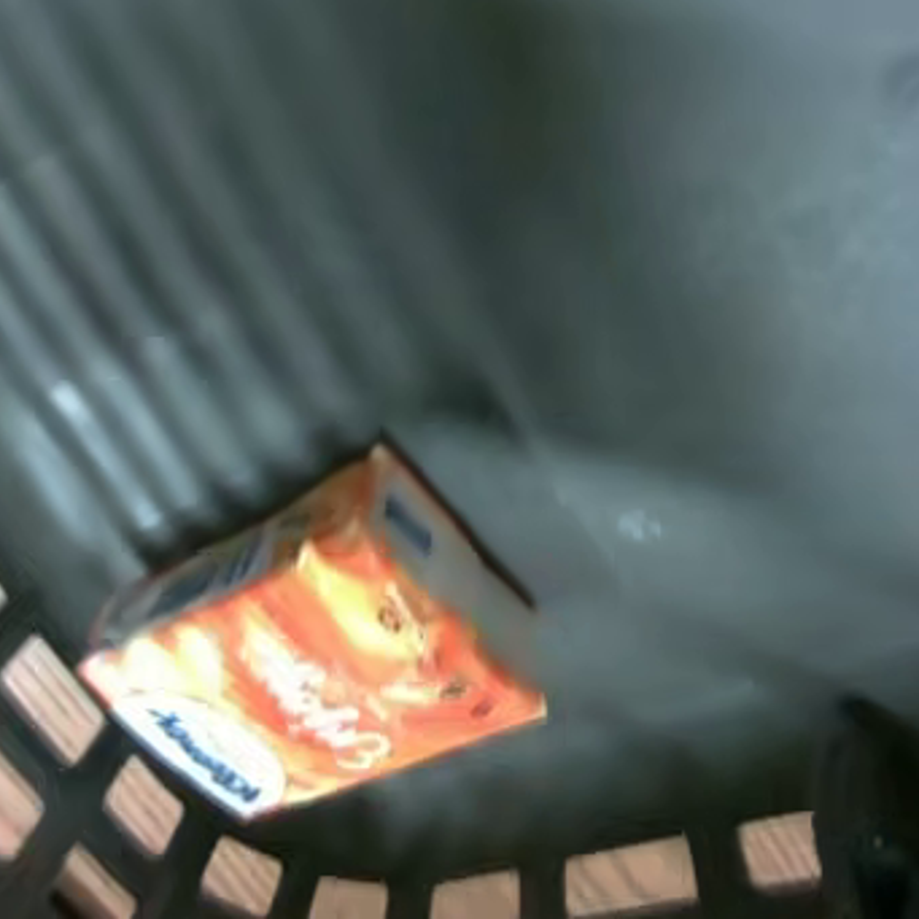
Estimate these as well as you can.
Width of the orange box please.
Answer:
Approximately 5.2 cm.
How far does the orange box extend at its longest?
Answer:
Approximately 7.4 cm.
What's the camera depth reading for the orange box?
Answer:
Approximately 15.5 cm.
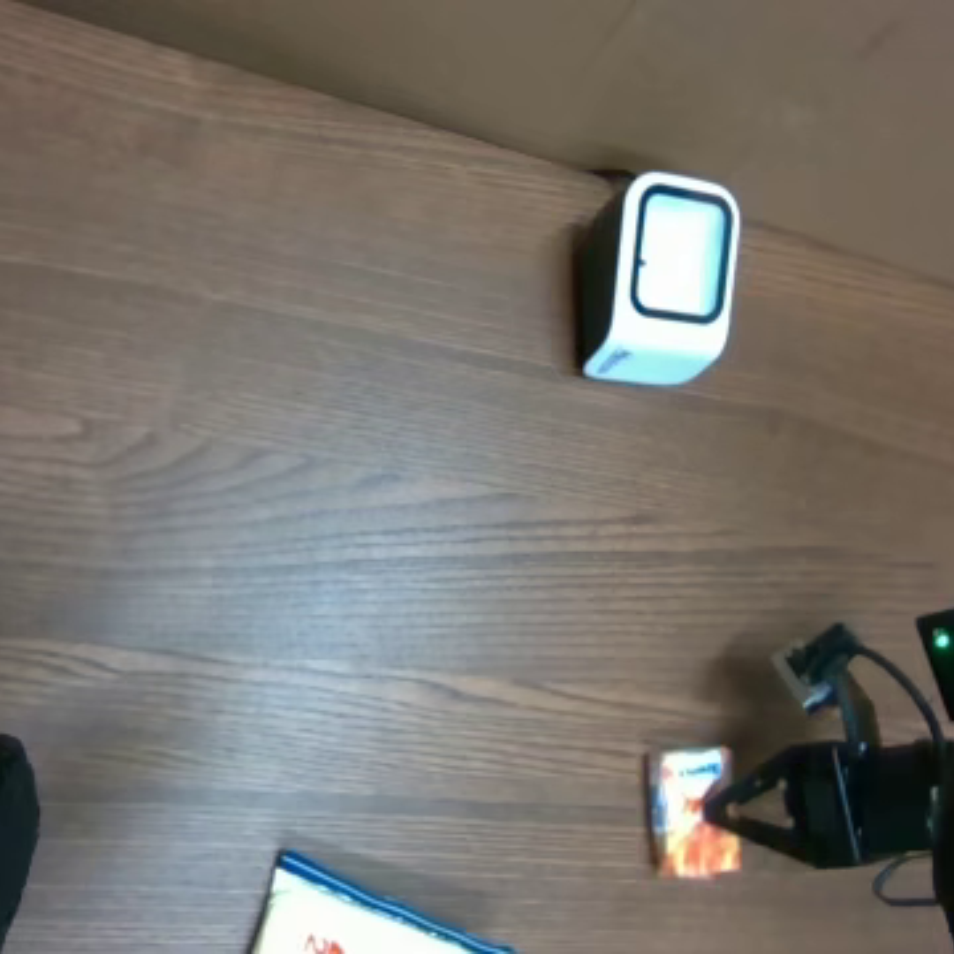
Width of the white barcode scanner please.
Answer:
Approximately 10.3 cm.
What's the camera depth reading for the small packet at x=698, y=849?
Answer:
Approximately 55.2 cm.
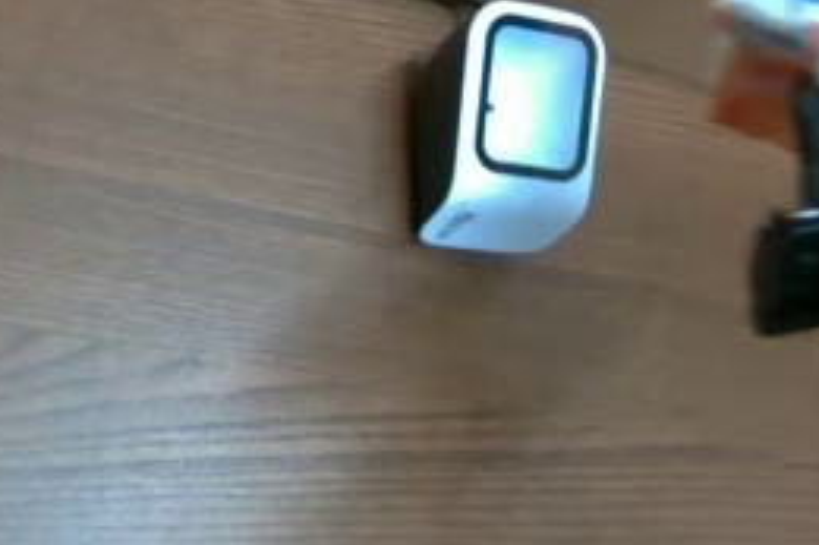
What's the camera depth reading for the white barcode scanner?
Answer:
Approximately 55.5 cm.
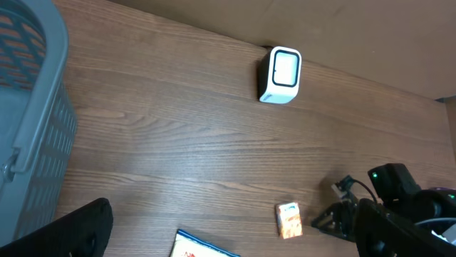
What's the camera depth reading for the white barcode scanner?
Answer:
Approximately 55.4 cm.
